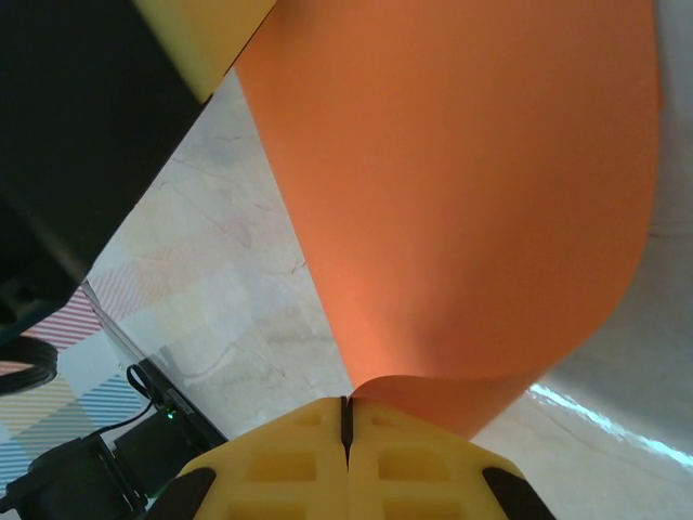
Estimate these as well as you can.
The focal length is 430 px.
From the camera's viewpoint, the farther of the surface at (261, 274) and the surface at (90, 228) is the surface at (261, 274).
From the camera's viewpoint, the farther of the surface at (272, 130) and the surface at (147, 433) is the surface at (147, 433).
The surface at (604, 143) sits 6 centimeters from the camera.
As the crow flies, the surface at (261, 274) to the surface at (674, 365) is 13 centimeters.
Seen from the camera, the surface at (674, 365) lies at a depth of 7 centimeters.
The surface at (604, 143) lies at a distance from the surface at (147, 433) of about 42 centimeters.
